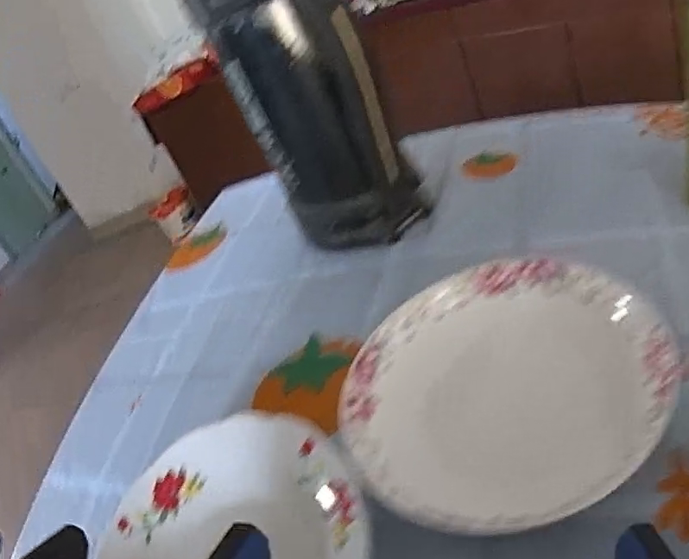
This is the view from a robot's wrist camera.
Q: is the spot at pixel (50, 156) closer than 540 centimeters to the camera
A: yes
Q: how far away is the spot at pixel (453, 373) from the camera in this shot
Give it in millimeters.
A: 307 millimeters
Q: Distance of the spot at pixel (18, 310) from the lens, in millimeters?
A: 3846 millimeters
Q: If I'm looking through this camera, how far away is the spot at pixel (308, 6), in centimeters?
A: 34 centimeters
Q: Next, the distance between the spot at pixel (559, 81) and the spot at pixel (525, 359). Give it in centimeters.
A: 189 centimeters
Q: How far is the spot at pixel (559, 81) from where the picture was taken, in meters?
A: 1.84 meters
